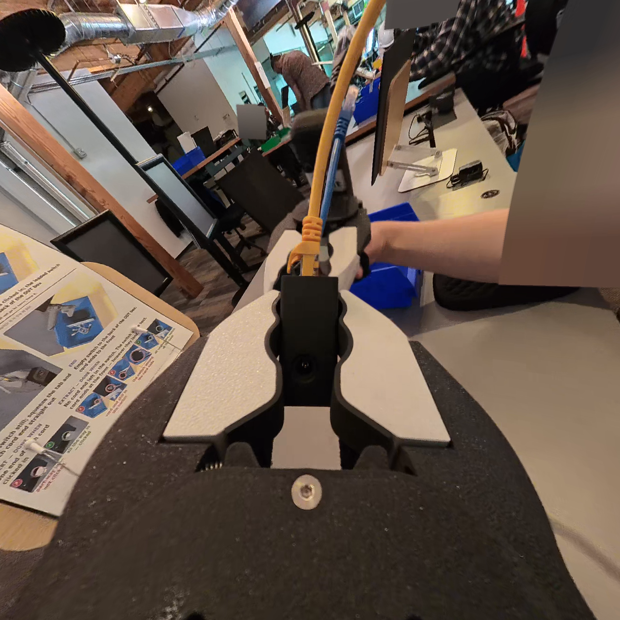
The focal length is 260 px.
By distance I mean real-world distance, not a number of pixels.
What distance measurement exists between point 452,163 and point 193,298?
3.002 m

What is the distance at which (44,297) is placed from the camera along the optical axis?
37.7 cm

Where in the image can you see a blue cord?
(330, 174)

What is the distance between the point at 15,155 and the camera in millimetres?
3260

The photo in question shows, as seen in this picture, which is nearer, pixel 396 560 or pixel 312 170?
pixel 396 560

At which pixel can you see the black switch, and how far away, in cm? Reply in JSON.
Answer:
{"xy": [308, 322], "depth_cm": 10.3}

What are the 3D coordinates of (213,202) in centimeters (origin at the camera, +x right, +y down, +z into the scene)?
(-111.6, -123.9, 300.2)

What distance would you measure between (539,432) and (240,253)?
3.407 meters

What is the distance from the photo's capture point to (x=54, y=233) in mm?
3238

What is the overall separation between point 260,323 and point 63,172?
3.276m

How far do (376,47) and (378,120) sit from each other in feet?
10.514

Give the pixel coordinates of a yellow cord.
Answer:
(330, 117)

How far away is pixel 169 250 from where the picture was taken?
16.379 feet

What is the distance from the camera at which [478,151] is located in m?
0.818

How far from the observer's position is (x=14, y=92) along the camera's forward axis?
8.711ft

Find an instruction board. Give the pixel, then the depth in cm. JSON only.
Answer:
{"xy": [84, 369], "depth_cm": 37.3}

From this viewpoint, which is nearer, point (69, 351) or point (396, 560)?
point (396, 560)

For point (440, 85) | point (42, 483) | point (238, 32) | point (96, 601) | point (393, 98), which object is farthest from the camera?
point (238, 32)

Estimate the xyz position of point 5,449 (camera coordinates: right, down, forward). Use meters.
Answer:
(-0.353, 0.162, 0.302)

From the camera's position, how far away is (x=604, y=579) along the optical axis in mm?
193

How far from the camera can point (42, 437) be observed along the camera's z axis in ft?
1.064
